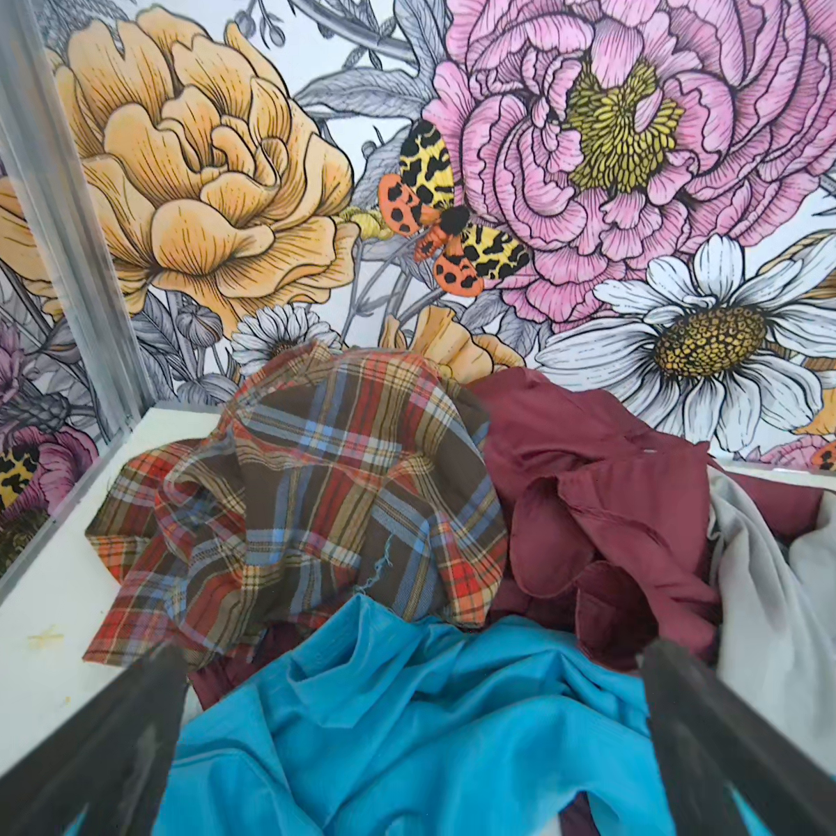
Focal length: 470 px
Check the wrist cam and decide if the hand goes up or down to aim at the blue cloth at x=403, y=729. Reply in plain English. Camera frame says down.
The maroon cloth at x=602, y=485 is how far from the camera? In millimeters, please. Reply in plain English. Its depth is about 307 mm.
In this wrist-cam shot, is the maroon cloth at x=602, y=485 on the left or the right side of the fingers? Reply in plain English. Right, I think.
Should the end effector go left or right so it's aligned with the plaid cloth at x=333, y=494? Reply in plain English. Left, I think.
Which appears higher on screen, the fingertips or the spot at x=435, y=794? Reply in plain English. In the image, the fingertips appear higher than the spot at x=435, y=794.
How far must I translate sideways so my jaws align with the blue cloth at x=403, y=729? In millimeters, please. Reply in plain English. Approximately 6 mm left.
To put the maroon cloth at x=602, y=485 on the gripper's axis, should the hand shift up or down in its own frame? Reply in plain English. Shift down.
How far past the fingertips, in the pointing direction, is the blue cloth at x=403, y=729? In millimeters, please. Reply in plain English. About 106 mm along the axis.
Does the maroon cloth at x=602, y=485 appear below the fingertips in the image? No.
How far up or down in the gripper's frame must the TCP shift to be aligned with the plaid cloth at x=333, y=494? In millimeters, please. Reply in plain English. The gripper should go 106 mm down.
